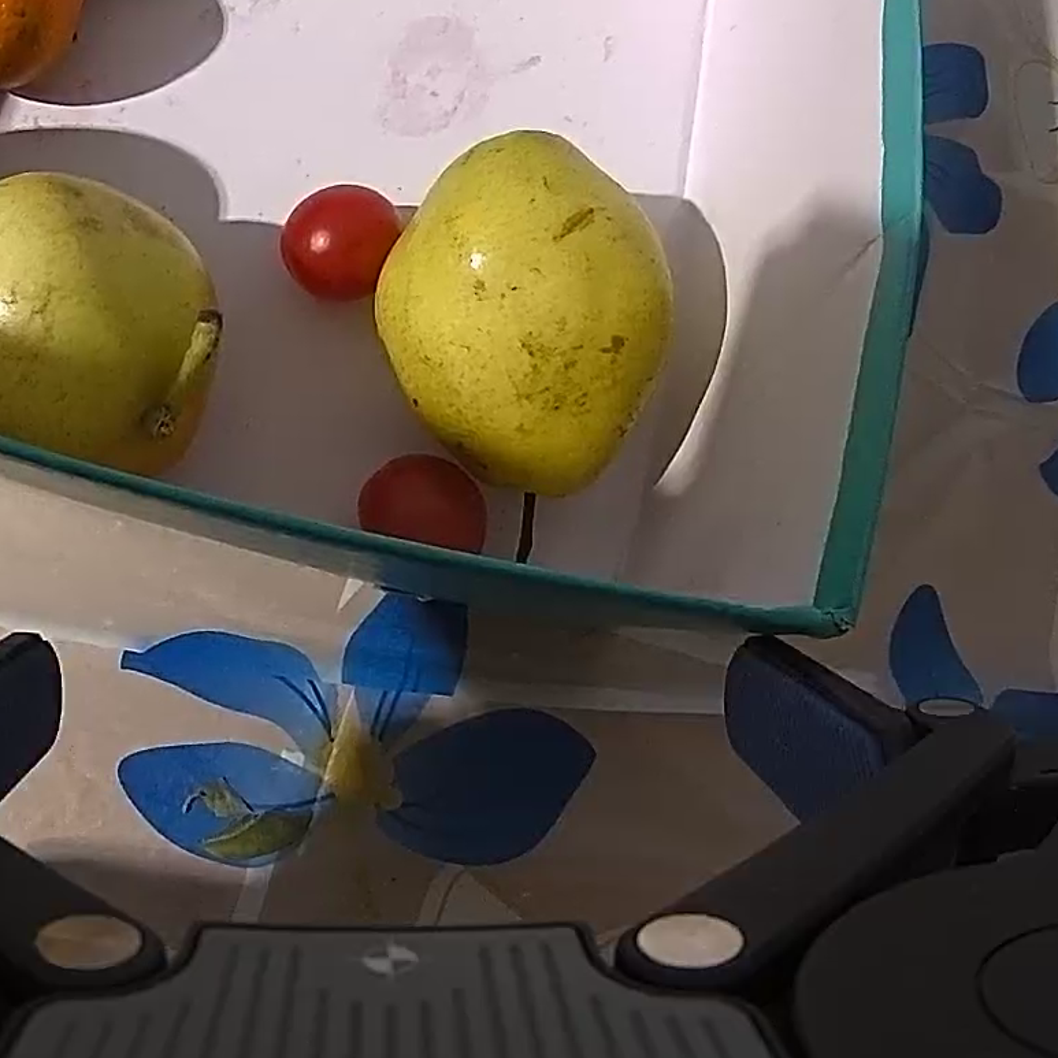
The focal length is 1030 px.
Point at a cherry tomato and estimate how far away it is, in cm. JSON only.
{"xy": [336, 240], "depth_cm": 21.7}
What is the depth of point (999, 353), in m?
0.25
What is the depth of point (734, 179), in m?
0.23
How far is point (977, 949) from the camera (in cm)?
4.9
